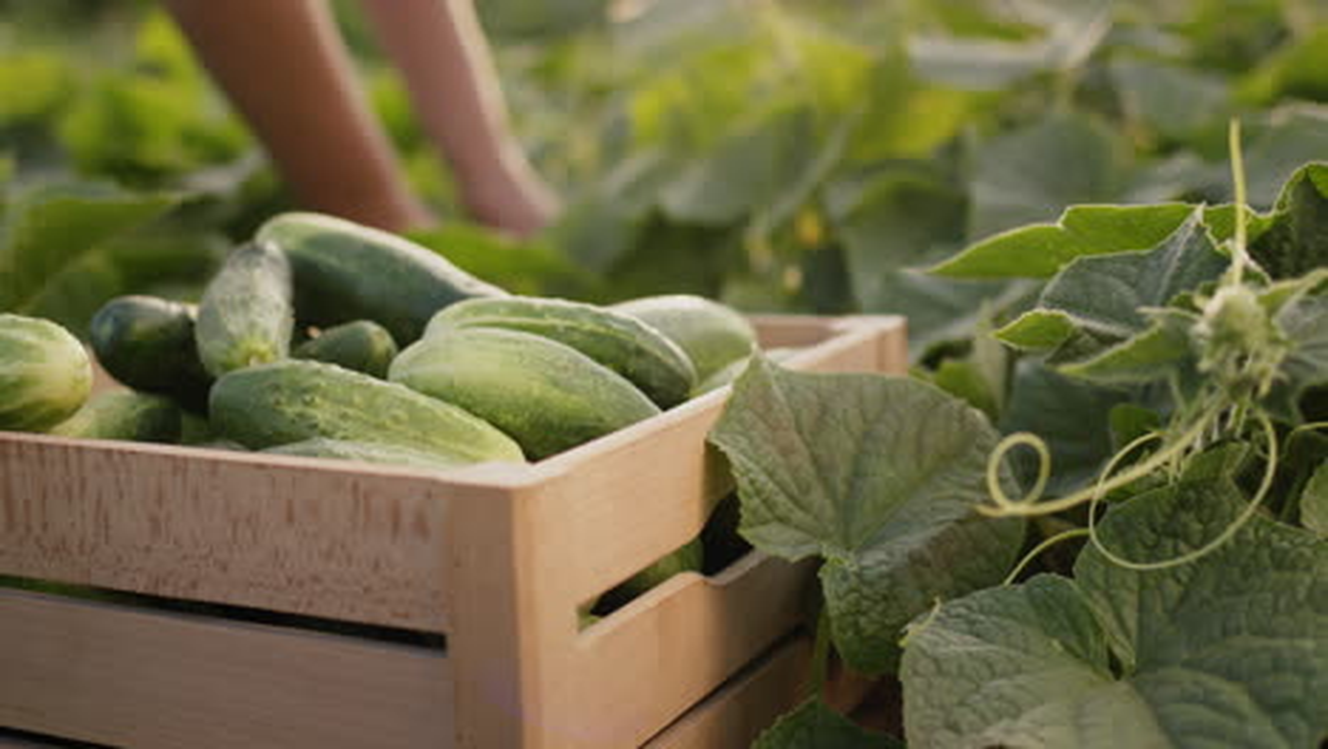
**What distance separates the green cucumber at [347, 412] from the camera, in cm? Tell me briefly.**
93.7cm, roughly.

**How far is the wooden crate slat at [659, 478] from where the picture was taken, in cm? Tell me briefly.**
90.7cm, roughly.

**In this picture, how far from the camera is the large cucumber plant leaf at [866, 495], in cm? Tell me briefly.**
96.3cm or so.

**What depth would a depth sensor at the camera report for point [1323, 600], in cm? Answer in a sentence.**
The camera is 85.1cm from point [1323, 600].

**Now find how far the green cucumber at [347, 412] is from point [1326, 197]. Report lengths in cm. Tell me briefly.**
approx 37.9cm

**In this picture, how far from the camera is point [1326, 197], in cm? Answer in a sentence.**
I'd say 91.2cm.

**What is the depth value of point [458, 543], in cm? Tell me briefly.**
83.8cm.

